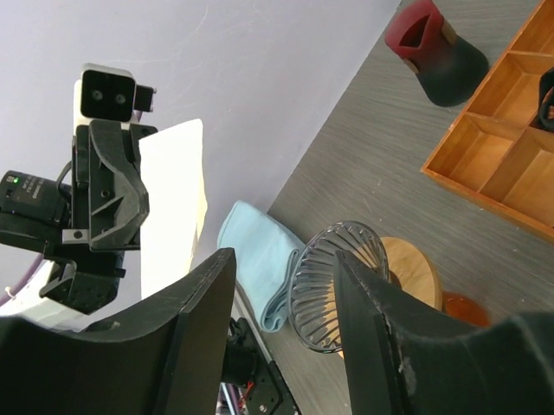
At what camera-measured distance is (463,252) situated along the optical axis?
0.431 metres

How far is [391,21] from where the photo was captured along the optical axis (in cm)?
75.5

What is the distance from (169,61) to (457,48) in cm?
48.4

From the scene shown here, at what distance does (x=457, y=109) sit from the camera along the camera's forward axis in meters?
0.525

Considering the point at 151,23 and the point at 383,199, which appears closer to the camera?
the point at 383,199

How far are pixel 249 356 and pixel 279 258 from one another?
17.4 centimetres

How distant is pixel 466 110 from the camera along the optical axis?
1.483 ft

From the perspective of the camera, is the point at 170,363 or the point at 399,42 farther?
the point at 399,42

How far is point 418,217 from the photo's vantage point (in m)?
0.502

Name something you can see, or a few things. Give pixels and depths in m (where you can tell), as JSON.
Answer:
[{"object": "dripper", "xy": [315, 278], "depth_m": 0.351}, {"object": "filter", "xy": [173, 199]}]

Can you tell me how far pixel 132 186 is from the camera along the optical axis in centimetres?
23.5

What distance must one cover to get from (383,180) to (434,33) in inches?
8.49

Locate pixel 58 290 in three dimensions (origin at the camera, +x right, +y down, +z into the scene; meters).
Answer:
(-0.225, 0.085, 0.390)

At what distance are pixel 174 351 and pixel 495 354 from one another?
56 mm

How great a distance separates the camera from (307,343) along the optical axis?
11.76 inches

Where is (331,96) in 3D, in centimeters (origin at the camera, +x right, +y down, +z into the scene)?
(12.5, -25.0, 84.1)

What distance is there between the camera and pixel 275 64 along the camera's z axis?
30.10 inches
